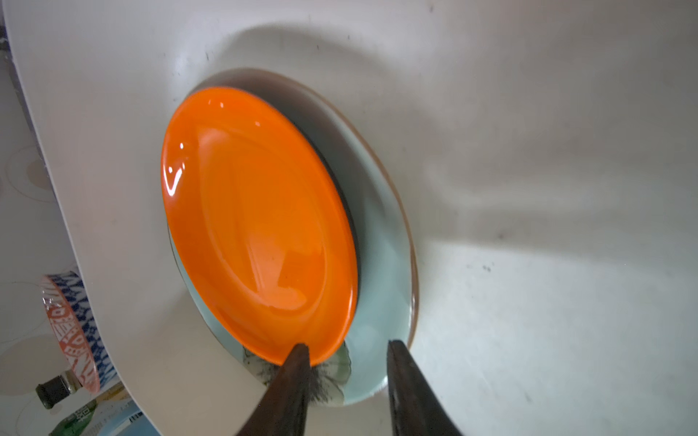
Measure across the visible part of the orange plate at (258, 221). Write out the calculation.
Real size ≈ 14.2 cm
Opposite edges: (203, 90), (316, 364)
Size in the image = √((316 − 203)² + (364 − 90)²) = 296 px
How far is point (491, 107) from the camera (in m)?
0.089
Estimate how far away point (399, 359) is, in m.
0.081
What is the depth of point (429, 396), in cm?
6.6
